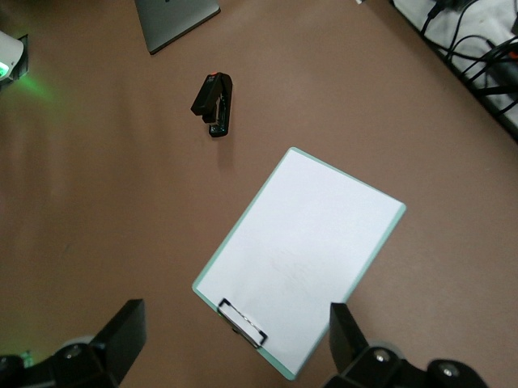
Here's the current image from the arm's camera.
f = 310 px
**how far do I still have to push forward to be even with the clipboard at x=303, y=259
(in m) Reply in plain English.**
Depth-wise, along the approach, the clipboard at x=303, y=259 lies in front of the fingers by 0.324 m.

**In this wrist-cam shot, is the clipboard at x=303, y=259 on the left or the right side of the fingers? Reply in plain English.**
To line up with the clipboard at x=303, y=259, the gripper must shift right.

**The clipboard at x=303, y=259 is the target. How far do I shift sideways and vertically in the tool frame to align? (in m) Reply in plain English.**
To center the clipboard at x=303, y=259 on the tool axis, the gripper moves 0.082 m to the right and 0.079 m down.

